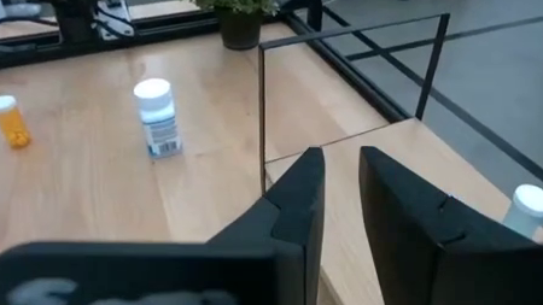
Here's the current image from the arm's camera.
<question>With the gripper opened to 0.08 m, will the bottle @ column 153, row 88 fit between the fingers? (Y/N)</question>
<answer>Y</answer>
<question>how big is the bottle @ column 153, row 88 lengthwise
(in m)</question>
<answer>approx. 0.091 m</answer>
